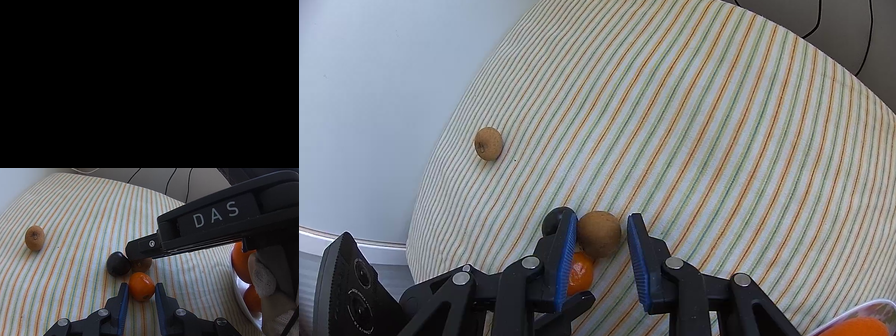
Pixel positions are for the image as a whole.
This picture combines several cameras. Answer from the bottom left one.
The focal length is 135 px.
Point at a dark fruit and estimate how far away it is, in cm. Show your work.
Pixel: (118, 263)
Edges: (108, 256), (126, 273)
Size in pixels = sqrt((126 - 108)**2 + (273 - 256)**2) = 25 px
True size ~ 2.4 cm
Depth = focal length * true size / size in pixels = 135 * 2.4 / 25 = 13.0 cm
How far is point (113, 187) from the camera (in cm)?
23.6
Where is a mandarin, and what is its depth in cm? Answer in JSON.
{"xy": [141, 289], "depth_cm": 11.1}
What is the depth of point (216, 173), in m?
0.345
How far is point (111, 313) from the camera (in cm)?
7.9
